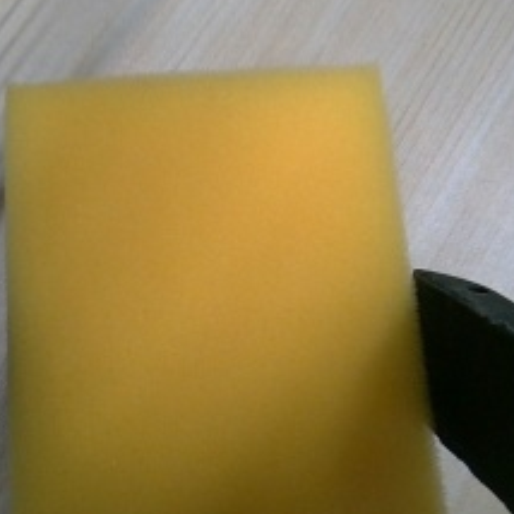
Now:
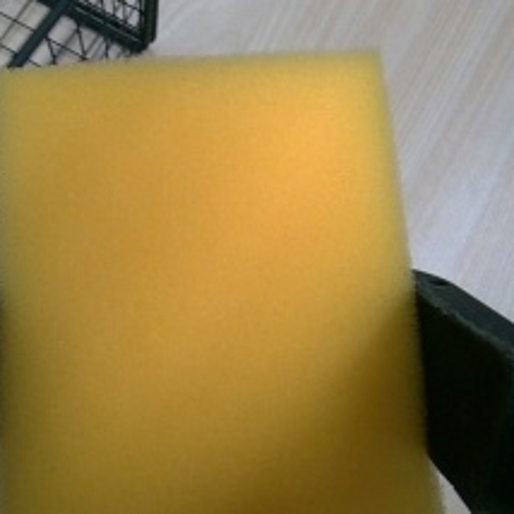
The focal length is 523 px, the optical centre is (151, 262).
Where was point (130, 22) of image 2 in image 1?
out of view
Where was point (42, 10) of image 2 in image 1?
out of view
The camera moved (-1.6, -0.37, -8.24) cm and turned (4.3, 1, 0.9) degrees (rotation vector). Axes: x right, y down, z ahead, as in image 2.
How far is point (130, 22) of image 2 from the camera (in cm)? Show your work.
In image 1: out of view, so can't triangulate
Depth ≈ 22.8 cm
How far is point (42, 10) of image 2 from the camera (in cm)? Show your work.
In image 1: out of view, so can't triangulate
Depth ≈ 22.8 cm
